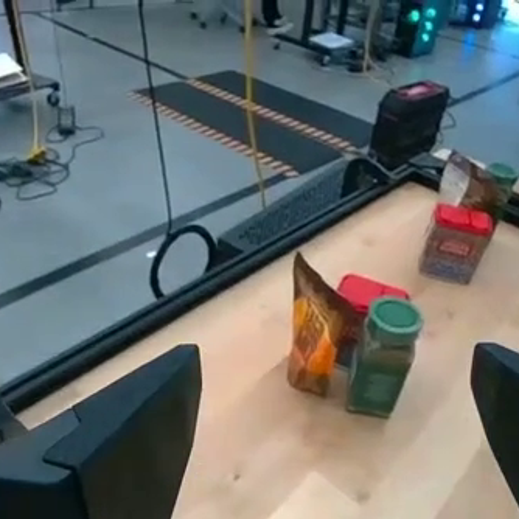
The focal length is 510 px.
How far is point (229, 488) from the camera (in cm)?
37.9
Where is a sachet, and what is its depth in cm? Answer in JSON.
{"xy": [313, 325], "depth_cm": 42.9}
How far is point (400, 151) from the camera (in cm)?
288.8
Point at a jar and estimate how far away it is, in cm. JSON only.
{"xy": [384, 356], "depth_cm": 40.0}
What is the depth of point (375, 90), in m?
4.11
